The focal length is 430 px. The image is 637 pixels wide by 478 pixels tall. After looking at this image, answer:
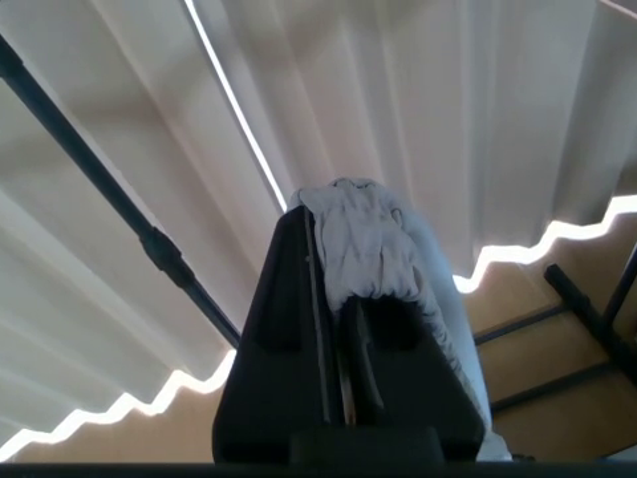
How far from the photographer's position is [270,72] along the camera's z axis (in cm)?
66.8

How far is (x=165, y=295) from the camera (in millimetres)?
990

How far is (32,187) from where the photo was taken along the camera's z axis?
684mm

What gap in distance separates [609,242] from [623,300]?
27.3cm

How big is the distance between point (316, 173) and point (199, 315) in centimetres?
49.6

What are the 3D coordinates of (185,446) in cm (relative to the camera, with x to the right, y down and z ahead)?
(-38.4, 59.4, 121.5)

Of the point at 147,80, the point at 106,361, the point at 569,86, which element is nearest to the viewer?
the point at 147,80

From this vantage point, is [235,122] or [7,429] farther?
[7,429]

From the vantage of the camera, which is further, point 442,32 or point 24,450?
point 24,450

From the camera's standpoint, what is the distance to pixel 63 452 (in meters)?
1.282

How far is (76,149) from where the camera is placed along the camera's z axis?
37.8cm

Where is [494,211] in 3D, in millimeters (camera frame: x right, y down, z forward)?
(423, -68, 1089)

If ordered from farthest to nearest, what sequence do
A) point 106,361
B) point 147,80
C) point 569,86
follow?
1. point 106,361
2. point 569,86
3. point 147,80

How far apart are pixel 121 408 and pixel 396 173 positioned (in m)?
1.084

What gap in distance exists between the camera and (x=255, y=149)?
29.75 inches

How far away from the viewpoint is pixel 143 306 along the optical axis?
990 mm

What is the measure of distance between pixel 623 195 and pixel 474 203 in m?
0.466

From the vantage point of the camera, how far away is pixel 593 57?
2.754 feet

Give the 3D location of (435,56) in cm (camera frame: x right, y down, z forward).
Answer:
(19.3, -30.6, 73.9)

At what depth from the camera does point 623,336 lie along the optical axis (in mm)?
1087

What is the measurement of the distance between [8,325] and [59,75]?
0.633 m

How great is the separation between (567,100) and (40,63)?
3.049 feet
